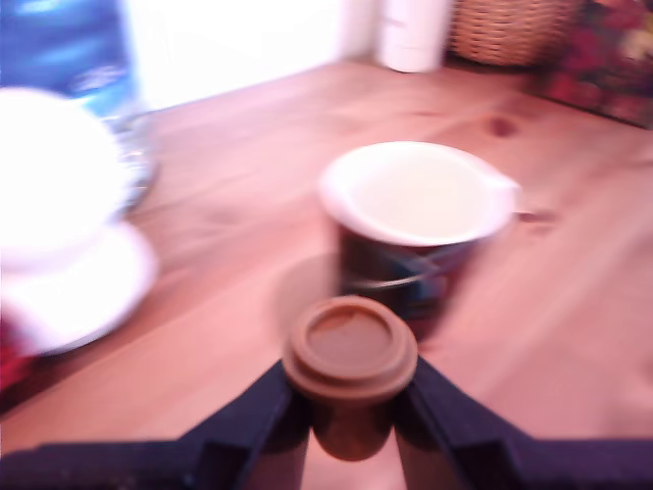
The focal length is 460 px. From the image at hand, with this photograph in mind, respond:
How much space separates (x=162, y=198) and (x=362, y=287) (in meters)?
0.179

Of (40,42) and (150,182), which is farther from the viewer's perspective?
(150,182)

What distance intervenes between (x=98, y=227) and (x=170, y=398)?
0.276ft

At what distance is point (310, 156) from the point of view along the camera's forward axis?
37.2 centimetres

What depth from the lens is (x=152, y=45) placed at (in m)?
0.385

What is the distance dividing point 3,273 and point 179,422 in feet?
0.316

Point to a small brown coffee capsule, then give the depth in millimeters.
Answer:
[350,360], 98 millimeters

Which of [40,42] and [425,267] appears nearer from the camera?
[425,267]

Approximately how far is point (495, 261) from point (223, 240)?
0.564 feet

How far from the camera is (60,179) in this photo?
184 mm

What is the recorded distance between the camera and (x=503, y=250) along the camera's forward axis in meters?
0.298

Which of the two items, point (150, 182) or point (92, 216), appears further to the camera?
point (150, 182)

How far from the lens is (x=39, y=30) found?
0.210m

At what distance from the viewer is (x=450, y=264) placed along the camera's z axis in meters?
0.194

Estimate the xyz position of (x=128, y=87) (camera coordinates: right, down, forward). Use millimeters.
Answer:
(-117, -94, 269)

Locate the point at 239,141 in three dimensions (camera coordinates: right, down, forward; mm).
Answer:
(-75, -90, 384)

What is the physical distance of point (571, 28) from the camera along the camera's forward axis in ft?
1.432

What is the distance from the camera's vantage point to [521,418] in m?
0.213

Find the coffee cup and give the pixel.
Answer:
[416, 230]
